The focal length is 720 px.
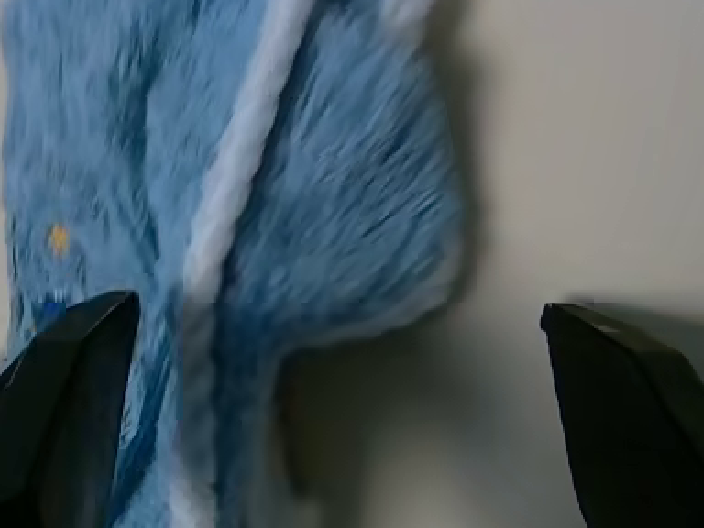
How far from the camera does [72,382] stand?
0.09 metres

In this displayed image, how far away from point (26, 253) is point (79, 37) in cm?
5.3

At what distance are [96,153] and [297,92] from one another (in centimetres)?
5.2

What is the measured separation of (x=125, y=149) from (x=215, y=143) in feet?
0.09

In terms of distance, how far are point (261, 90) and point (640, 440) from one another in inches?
3.34

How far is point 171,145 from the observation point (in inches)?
5.70

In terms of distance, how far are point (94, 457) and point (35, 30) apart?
0.12m

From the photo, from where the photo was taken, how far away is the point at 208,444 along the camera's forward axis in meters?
0.14

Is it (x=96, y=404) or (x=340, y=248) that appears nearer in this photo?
(x=96, y=404)

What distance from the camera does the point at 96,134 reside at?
15.6 cm

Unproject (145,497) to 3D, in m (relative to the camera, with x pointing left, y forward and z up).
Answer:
(0.041, 0.140, -0.046)

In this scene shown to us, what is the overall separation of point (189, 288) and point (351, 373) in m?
0.04

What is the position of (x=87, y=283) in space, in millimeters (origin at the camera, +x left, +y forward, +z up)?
(59, 157, -4)

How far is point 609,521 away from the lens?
10.2 centimetres

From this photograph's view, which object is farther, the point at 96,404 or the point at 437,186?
the point at 437,186

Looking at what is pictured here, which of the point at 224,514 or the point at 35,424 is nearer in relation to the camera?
the point at 35,424

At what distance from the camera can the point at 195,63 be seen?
145 millimetres

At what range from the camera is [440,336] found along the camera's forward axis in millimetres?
148

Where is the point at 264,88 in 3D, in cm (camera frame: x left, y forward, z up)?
(1.6, 13.2, 3.2)

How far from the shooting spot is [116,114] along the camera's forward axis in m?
0.15

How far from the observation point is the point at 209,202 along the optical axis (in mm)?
134
